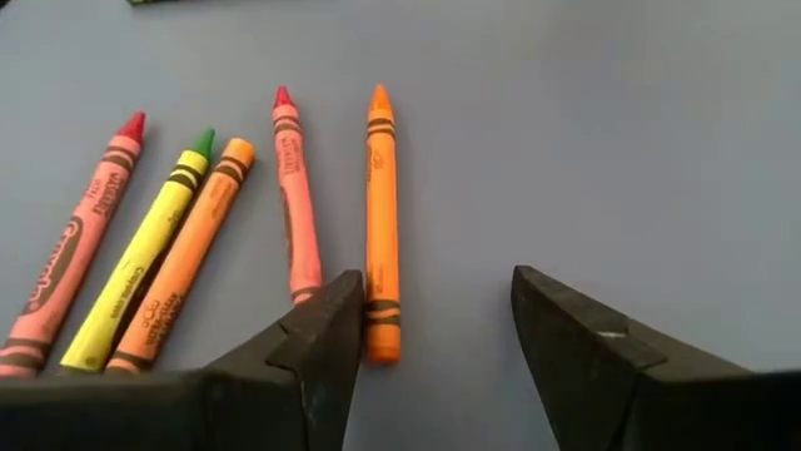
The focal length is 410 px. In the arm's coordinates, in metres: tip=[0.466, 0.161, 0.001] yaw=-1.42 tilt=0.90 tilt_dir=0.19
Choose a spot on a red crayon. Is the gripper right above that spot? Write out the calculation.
Red crayon: at (294, 207)
Spot straight below the gripper: (439, 295)
Error right in the picture: about -0.040 m
Error up in the picture: about 0.022 m
Picture right, in the arm's axes = (cos(yaw), sin(yaw)) = (cos(-1.42), sin(-1.42)) = (0.150, -0.989)
Picture up, in the arm's axes = (-sin(yaw), cos(yaw)) = (0.989, 0.150)
Move = error right * picture right + error up * picture up = -0.040 * (0.150, -0.989) + 0.022 * (0.989, 0.150) = (0.016, 0.043) m
Goal = tip + move = (0.466, 0.161) + (0.016, 0.043) = (0.482, 0.204) m
Distance to move = sqrt(0.016^2 + 0.043^2) = 0.046 m
Lined up (within 0.02 m)? 0.046 >= 0.02, so no
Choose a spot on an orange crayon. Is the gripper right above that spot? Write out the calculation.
Orange crayon: at (382, 219)
Spot straight below the gripper: (439, 295)
Error right in the picture: about -0.016 m
Error up in the picture: about 0.018 m
Picture right, in the arm's axes = (cos(yaw), sin(yaw)) = (cos(-1.42), sin(-1.42)) = (0.150, -0.989)
Picture up, in the arm's axes = (-sin(yaw), cos(yaw)) = (0.989, 0.150)
Move = error right * picture right + error up * picture up = -0.016 * (0.150, -0.989) + 0.018 * (0.989, 0.150) = (0.015, 0.019) m
Goal = tip + move = (0.466, 0.161) + (0.015, 0.019) = (0.481, 0.180) m
Distance to move = sqrt(0.015^2 + 0.019^2) = 0.024 m
Lined up (within 0.02 m)? 0.024 >= 0.02, so no
